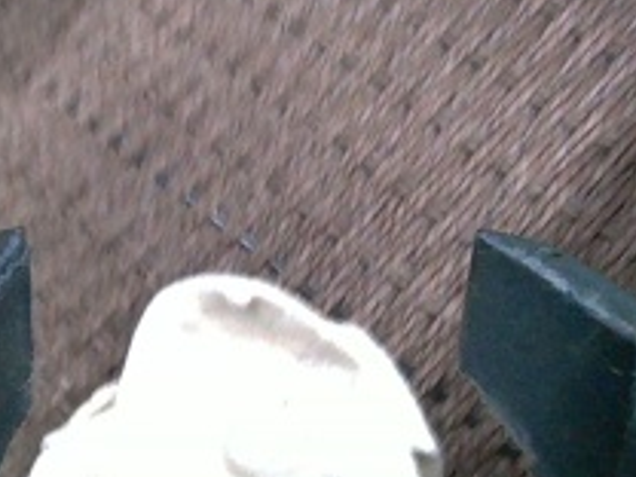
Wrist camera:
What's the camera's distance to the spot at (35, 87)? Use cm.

The spot at (35, 87) sits about 23.0 centimeters away.

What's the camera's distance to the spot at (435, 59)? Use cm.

The spot at (435, 59) sits about 23.5 centimeters away.

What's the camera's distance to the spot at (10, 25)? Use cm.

The spot at (10, 25) sits about 23.6 centimeters away.

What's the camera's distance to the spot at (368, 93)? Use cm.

The spot at (368, 93) sits about 23.2 centimeters away.

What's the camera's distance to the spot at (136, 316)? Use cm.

The spot at (136, 316) sits about 21.1 centimeters away.

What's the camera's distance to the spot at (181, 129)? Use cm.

The spot at (181, 129) sits about 22.7 centimeters away.

